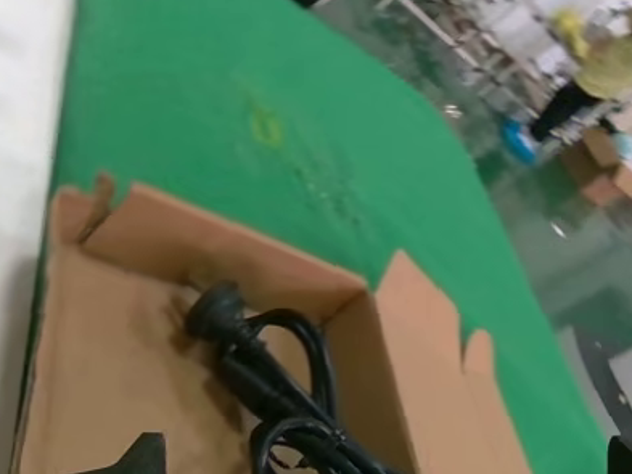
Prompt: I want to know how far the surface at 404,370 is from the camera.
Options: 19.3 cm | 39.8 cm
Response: 39.8 cm

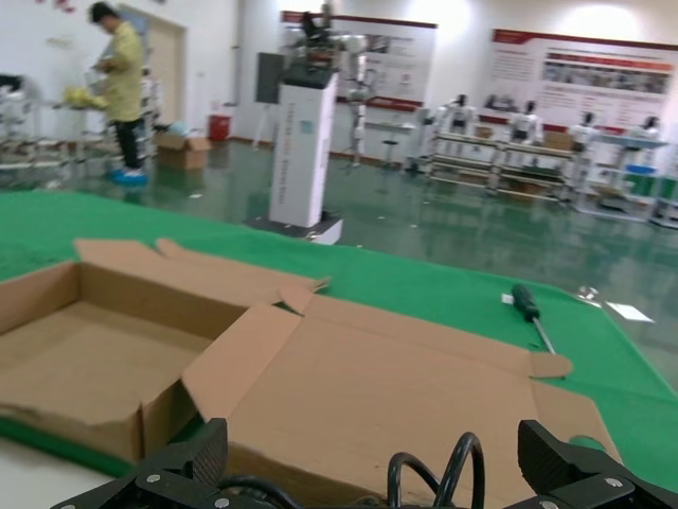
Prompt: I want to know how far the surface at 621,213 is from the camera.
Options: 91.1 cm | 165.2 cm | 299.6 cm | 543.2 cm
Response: 543.2 cm

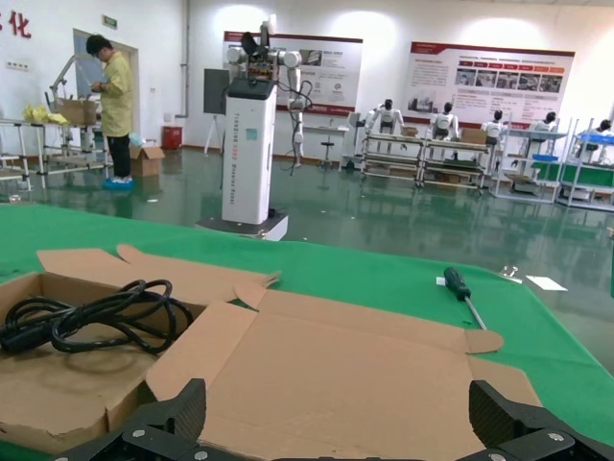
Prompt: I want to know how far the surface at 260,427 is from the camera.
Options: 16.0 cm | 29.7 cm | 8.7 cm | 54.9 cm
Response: 29.7 cm

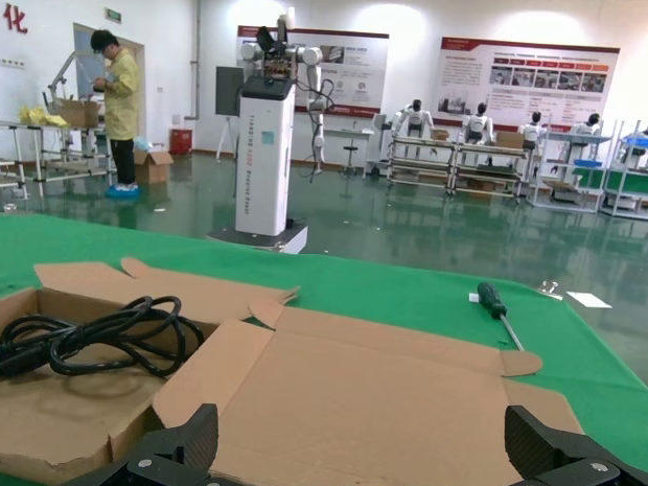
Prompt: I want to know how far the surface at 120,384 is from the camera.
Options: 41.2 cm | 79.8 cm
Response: 41.2 cm

